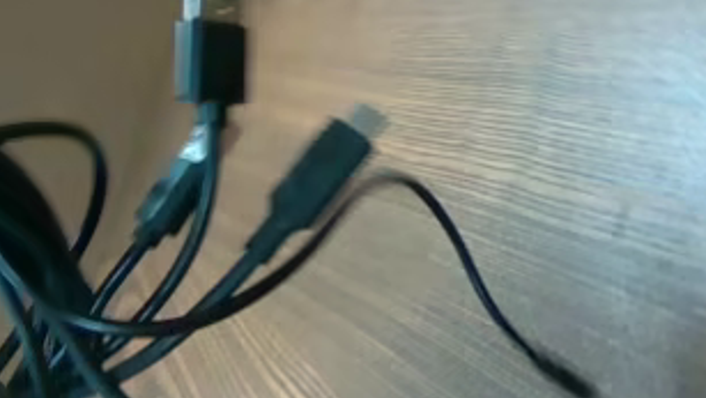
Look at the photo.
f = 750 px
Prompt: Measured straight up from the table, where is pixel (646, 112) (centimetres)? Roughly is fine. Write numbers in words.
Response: Zero centimetres.

